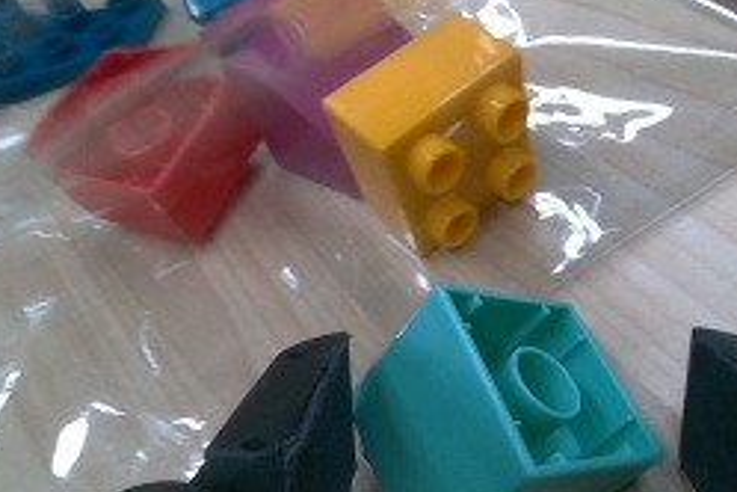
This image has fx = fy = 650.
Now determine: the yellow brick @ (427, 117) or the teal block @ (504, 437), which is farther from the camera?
the yellow brick

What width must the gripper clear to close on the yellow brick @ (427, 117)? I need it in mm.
37 mm

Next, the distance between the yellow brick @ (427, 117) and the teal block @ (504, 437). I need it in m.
0.058 m

